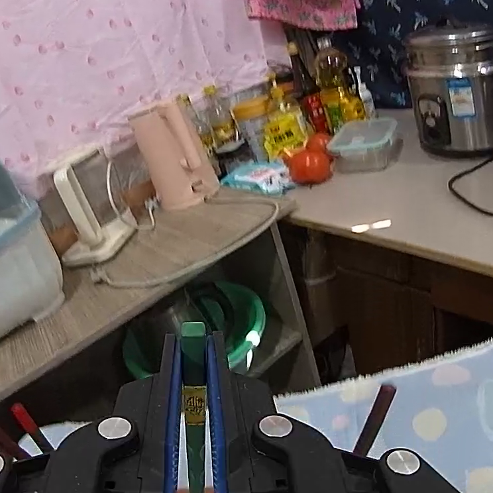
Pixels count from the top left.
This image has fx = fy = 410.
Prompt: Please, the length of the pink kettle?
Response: around 0.240 meters

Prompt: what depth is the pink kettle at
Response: around 0.869 meters

